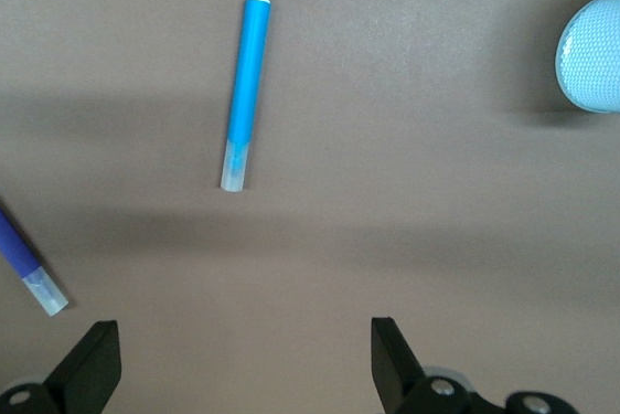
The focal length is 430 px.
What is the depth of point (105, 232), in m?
0.313
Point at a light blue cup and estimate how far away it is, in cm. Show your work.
Position in the image: (591, 46)
Opposite edges: (590, 2), (590, 110)
Size in the image = 110 − 2 = 108 px
True size ≈ 7.1 cm
Distance = focal length × true size ÷ size in the image = 430 × 7.1 ÷ 108 = 28.3 cm
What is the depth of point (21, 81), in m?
0.286
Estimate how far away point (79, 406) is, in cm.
11.9
